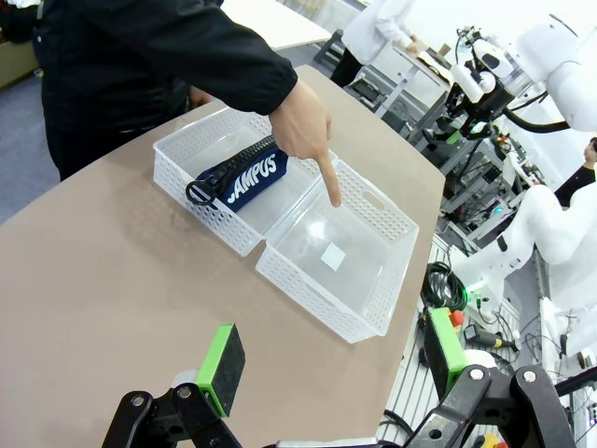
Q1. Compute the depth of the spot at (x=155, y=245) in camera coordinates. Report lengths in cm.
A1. ~44.6 centimetres

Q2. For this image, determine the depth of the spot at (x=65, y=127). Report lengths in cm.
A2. ~52.8 centimetres

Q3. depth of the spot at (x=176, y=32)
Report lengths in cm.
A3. ~33.1 centimetres

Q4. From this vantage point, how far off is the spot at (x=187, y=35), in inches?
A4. ~13.1 inches

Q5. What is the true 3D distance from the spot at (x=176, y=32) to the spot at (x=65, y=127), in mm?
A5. ~370 millimetres

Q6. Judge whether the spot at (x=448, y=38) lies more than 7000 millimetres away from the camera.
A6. nope

